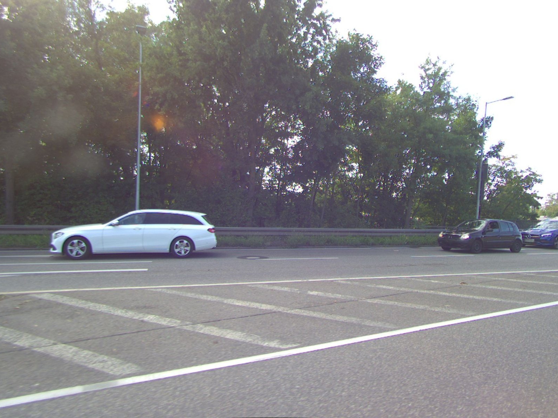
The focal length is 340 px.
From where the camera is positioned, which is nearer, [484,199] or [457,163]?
[457,163]

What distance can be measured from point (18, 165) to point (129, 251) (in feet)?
30.0

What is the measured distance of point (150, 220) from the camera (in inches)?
424

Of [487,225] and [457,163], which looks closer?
[487,225]

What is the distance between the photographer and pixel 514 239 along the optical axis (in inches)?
604

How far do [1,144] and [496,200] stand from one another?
1242 inches

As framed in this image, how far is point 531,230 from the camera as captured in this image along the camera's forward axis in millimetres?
17865

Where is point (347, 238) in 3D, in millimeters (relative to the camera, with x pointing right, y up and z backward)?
(3147, -1304, -15803)

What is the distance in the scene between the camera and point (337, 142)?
15.7 metres

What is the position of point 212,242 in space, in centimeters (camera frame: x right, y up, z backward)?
(-214, -102, -1092)

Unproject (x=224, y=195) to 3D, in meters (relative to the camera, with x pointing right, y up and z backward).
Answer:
(-2.87, 0.70, -18.04)

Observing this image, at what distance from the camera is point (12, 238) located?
475 inches

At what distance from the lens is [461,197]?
25.0m

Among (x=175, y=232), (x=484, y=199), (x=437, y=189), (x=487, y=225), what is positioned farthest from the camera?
(x=484, y=199)

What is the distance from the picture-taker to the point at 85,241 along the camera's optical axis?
976cm

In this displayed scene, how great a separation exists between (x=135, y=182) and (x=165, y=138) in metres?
4.27

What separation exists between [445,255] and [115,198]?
48.3 ft

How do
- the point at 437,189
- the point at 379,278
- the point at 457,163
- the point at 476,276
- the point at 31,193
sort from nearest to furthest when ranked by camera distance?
1. the point at 379,278
2. the point at 476,276
3. the point at 31,193
4. the point at 457,163
5. the point at 437,189

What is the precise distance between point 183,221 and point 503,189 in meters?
31.0

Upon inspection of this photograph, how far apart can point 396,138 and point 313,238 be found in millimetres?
8015

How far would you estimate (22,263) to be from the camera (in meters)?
8.42

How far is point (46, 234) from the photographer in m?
12.3

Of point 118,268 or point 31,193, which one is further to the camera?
point 31,193
